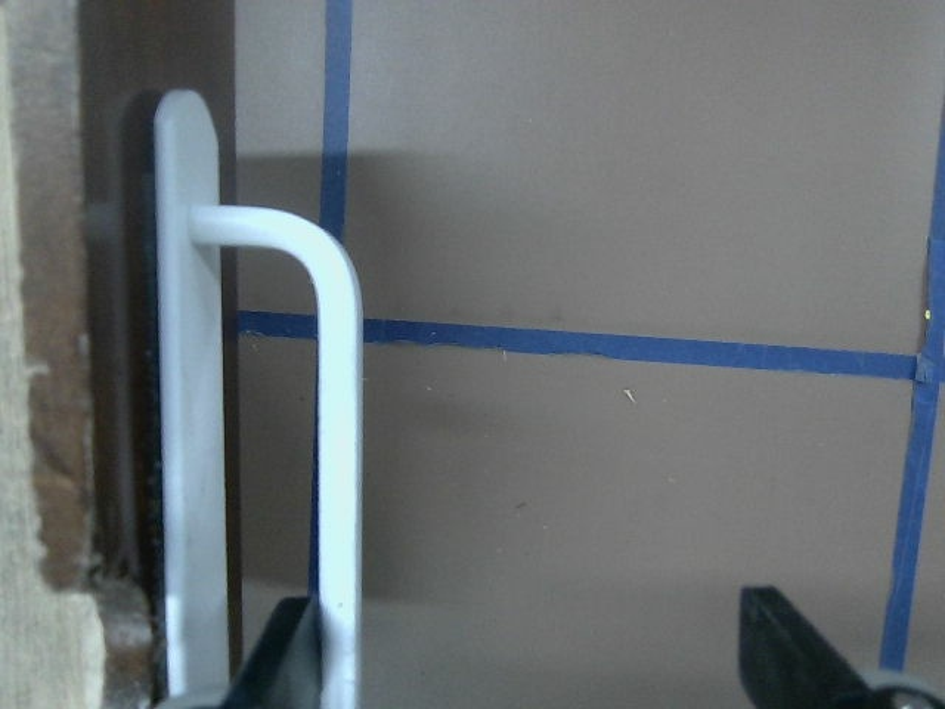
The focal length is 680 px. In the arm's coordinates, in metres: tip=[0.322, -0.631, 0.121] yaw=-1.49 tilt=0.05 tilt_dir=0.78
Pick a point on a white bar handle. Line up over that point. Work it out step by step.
White bar handle: pixel (195, 225)
Where the gripper would land: (516, 482)
Offset right in the picture: about -0.060 m
Offset up in the picture: about 0.086 m
Picture right, in the arm's axes = (cos(yaw), sin(yaw)) = (cos(-1.49), sin(-1.49)) = (0.081, -0.997)
Picture up, in the arm's axes = (-sin(yaw), cos(yaw)) = (0.997, 0.081)
Move = offset right * picture right + offset up * picture up = -0.060 * (0.081, -0.997) + 0.086 * (0.997, 0.081) = (0.081, 0.067) m
Target = tip + move = (0.322, -0.631) + (0.081, 0.067) = (0.403, -0.564) m
Length of the move = sqrt(0.081^2 + 0.067^2) = 0.105 m
Lined up before moving (within 0.02 m)? 0.105 >= 0.02, so no
